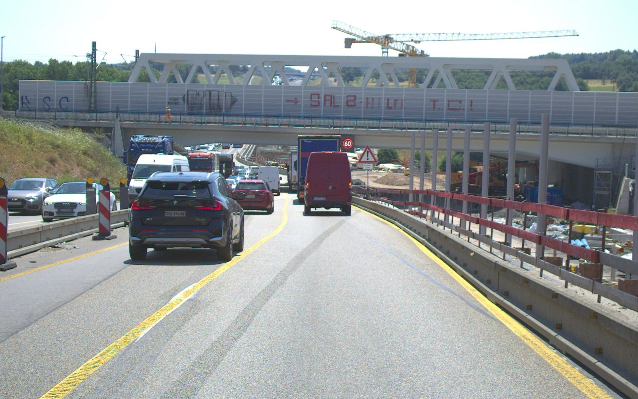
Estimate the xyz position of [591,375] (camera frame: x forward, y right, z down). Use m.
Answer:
(8.82, 2.13, 1.39)

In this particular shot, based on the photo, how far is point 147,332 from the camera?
36.0ft

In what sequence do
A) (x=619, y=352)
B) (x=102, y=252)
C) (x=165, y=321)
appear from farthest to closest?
(x=102, y=252) > (x=165, y=321) > (x=619, y=352)

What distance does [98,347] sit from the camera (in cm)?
998

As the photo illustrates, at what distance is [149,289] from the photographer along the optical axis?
15.1 meters

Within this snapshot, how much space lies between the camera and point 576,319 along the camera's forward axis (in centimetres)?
998

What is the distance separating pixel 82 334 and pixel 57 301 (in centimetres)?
317

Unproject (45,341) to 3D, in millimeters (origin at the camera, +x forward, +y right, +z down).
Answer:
(10416, -2485, 1332)

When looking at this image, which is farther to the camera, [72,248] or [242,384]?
[72,248]

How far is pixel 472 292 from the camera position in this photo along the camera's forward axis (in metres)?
15.3

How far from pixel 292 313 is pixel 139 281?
3.99m

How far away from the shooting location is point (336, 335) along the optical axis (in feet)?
35.9

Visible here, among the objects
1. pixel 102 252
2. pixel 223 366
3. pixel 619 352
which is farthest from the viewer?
pixel 102 252

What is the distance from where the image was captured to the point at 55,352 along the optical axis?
381 inches

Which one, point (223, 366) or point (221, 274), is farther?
point (221, 274)

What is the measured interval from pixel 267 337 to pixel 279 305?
2.79 metres

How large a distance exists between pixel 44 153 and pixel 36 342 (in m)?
70.6

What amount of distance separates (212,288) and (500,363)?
258 inches

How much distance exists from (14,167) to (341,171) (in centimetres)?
2739

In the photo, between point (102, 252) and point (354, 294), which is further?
point (102, 252)

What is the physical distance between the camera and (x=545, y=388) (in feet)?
27.3

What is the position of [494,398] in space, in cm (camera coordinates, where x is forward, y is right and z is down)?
(803, 126, 142)

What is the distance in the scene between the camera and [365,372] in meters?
8.98
